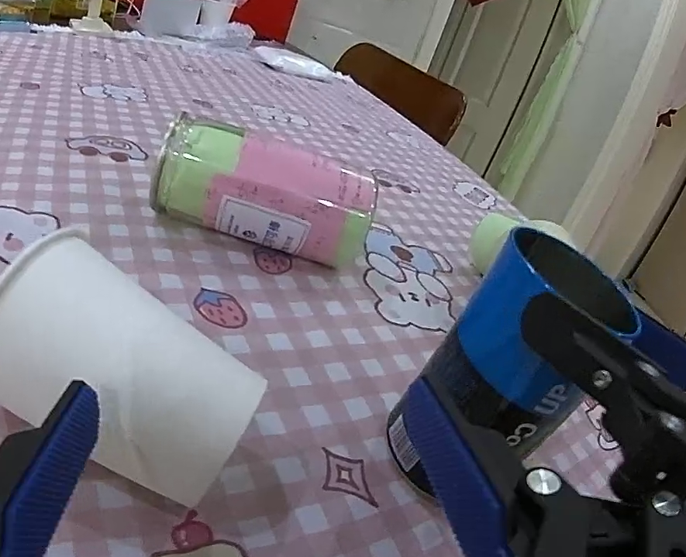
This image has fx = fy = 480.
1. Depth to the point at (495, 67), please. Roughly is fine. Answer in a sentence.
It's 217 centimetres away.
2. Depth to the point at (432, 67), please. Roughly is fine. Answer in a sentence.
It's 235 centimetres away.
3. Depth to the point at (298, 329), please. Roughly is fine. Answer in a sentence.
It's 26 centimetres away.
